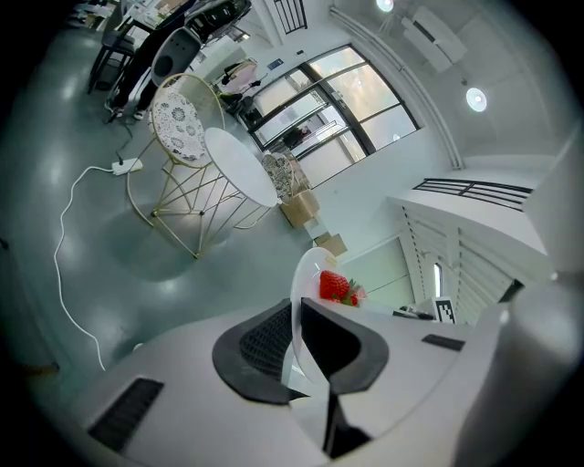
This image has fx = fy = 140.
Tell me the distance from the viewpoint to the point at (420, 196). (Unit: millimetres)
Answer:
2277 mm
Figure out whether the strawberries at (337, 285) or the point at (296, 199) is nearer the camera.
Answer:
the strawberries at (337, 285)
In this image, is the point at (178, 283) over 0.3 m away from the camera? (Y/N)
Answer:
Y
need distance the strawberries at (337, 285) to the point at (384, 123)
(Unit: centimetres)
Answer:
494 cm
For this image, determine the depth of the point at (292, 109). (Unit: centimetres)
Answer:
323 cm
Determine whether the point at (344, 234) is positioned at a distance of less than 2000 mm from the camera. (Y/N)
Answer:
N
